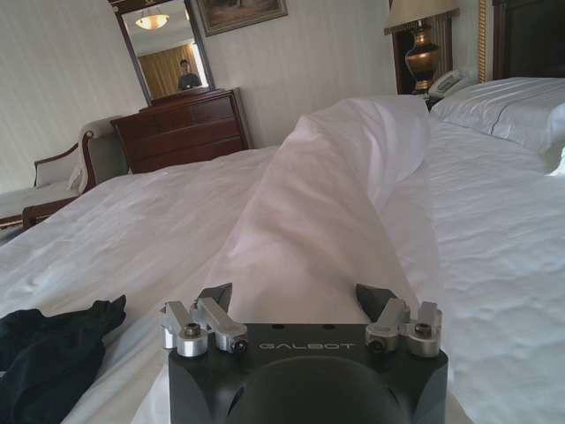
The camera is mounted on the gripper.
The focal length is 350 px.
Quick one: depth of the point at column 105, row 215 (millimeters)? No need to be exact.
1224 mm
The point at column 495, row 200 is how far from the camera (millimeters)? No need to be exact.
796 mm
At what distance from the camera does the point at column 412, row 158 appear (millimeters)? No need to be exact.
747 mm
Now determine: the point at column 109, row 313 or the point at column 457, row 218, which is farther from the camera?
The point at column 457, row 218
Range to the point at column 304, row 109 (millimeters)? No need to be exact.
3455 mm
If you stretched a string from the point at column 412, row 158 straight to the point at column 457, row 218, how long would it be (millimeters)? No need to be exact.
168 mm
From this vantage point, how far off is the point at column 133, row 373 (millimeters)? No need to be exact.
487 mm
